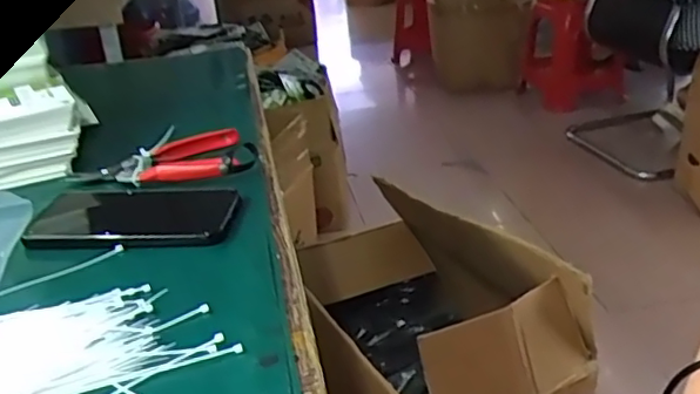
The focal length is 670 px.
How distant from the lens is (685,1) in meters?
2.036

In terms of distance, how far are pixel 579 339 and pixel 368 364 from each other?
32.2 centimetres

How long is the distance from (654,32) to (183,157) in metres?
2.283

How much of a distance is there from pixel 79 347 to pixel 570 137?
247.1 cm

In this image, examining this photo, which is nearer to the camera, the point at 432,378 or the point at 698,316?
the point at 432,378

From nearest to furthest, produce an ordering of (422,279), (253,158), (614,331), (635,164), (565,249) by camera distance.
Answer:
(253,158) → (422,279) → (614,331) → (565,249) → (635,164)

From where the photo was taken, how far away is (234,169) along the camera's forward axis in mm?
571

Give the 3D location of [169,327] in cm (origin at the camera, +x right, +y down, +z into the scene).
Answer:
(-10.7, 7.8, 39.6)

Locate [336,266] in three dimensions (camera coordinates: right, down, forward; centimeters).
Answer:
(-2.7, 13.9, 132.6)

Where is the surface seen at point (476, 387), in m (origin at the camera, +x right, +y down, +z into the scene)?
(0.173, 0.261, 0.909)

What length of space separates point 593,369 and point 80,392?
0.860m

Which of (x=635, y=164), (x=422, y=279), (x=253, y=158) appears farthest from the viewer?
(x=635, y=164)

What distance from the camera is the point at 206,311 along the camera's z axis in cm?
41.2

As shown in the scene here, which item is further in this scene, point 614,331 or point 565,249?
point 565,249

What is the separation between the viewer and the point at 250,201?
0.536 meters

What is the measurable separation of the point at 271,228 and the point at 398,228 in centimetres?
94.6

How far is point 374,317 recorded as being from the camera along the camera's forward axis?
1337mm

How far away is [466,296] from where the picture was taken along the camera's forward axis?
4.519 ft

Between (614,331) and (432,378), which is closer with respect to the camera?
(432,378)

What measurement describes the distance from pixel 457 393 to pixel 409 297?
20.95 inches

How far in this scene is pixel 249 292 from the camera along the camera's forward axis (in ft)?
1.401

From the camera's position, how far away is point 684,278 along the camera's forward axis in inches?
68.50

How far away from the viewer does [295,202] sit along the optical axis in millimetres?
1643
